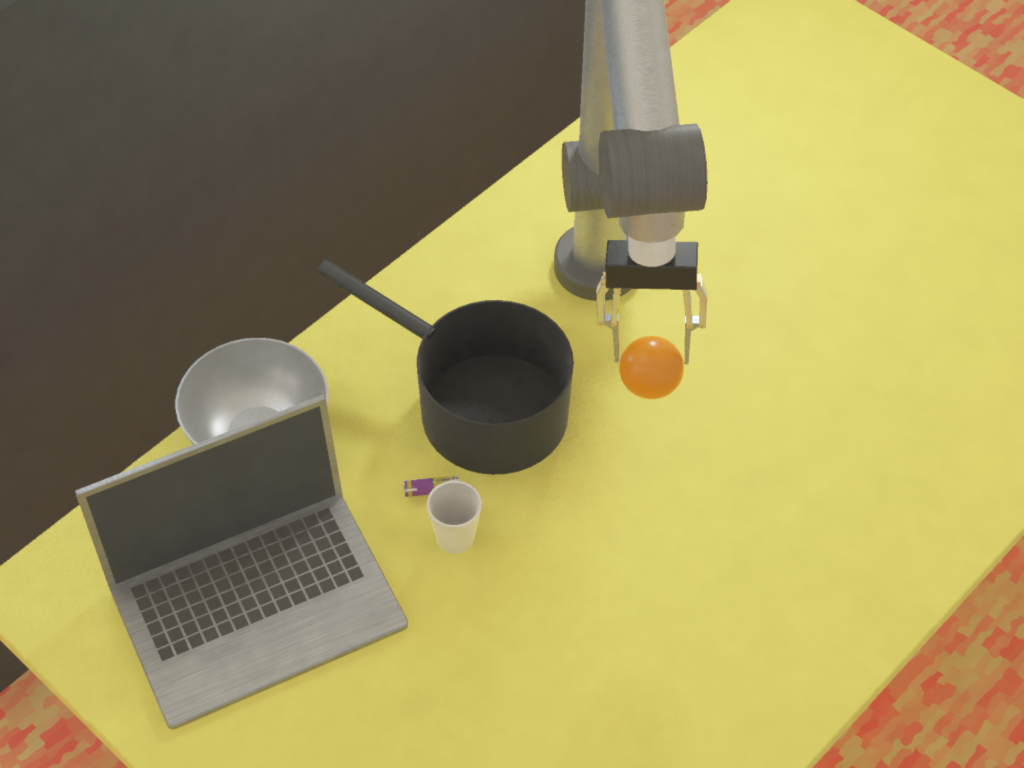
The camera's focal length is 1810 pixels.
From the viewpoint of this photo, the point at (335,466) is 7.4 ft away.
From where the picture was taken, the bowl @ (245,385) is about 7.8 ft away.
The picture puts the point at (220,567) at a depth of 7.3 ft.
The distance from the bowl @ (245,385) to the laptop @ (239,563) is 0.9 ft.
